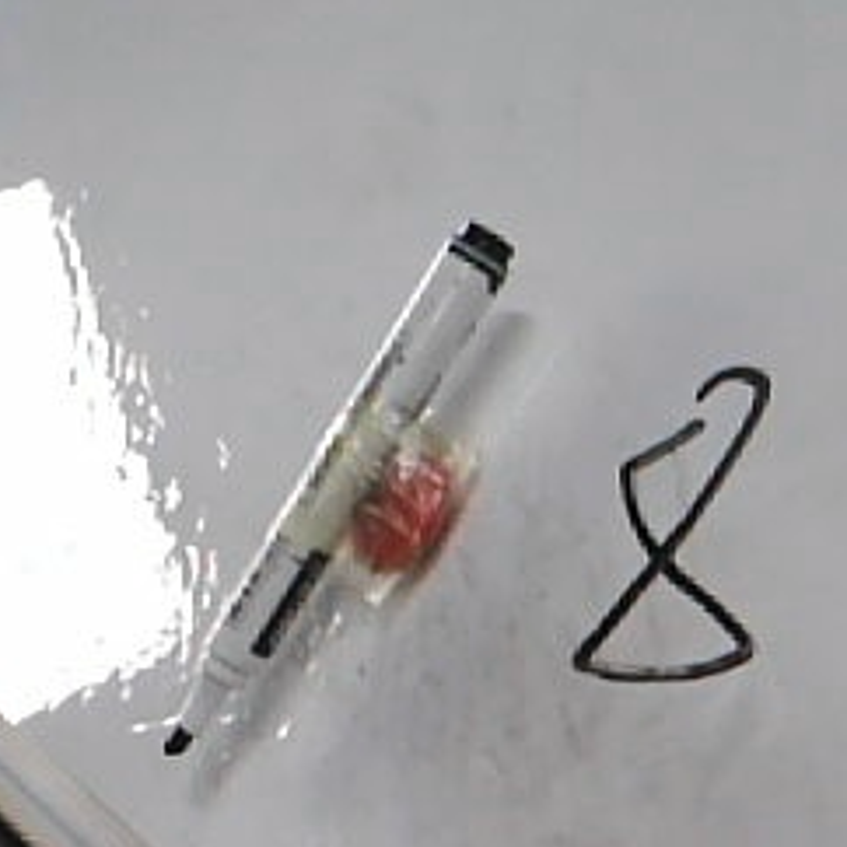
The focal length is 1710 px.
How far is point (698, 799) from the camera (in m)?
0.311
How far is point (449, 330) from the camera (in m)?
0.380
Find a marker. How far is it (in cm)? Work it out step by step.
Pixel: (393, 390)
Opposite edges: (176, 754), (490, 232)
Apparent size = √((490 − 176)² + (754 − 232)²) = 609 px
Actual size ≈ 14.8 cm
Distance from the camera = focal length × actual size / apparent size = 1710 × 14.8 / 609 = 41.6 cm
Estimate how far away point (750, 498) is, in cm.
32.8
